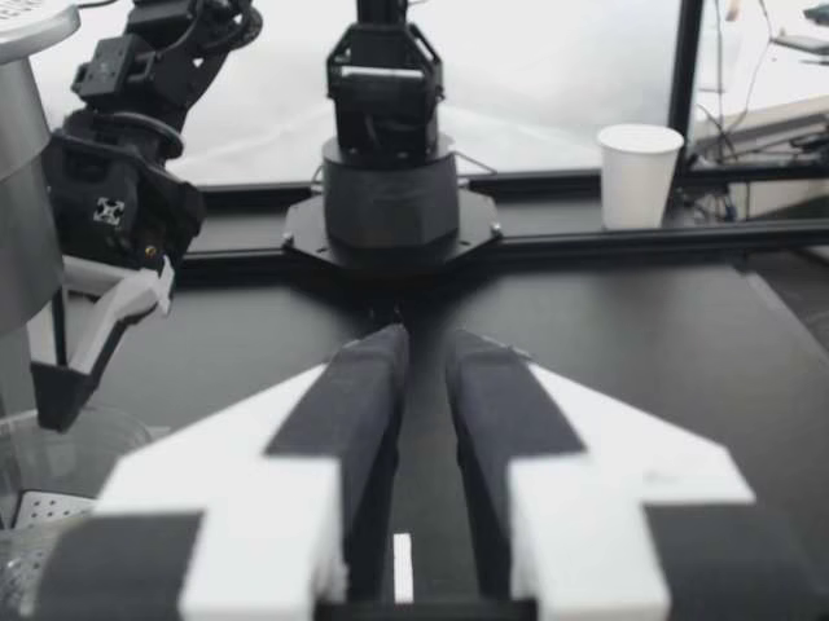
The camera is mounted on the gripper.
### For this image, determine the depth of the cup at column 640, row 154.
71.9 cm

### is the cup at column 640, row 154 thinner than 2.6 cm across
nope

